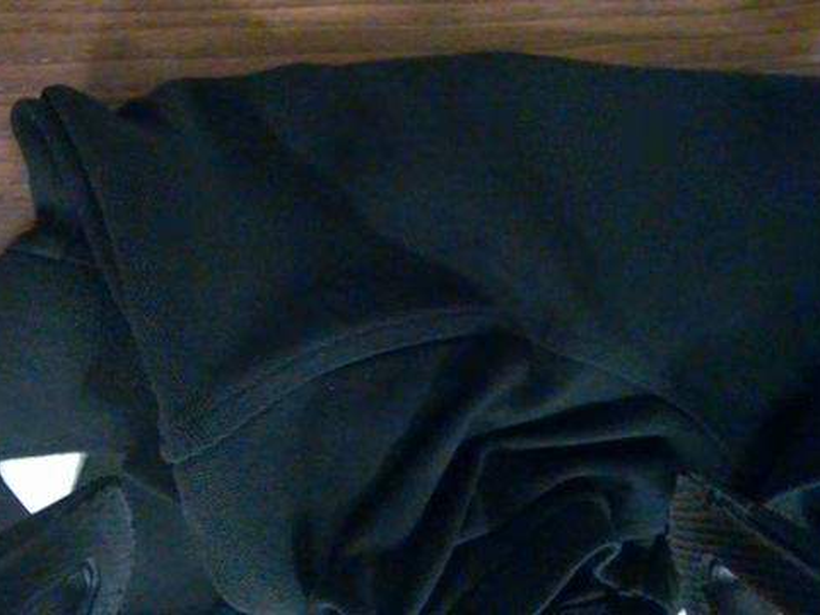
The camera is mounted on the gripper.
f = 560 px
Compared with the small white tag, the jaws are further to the right in the image.
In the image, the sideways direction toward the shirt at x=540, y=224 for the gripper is right.
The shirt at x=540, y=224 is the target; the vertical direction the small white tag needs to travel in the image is up.
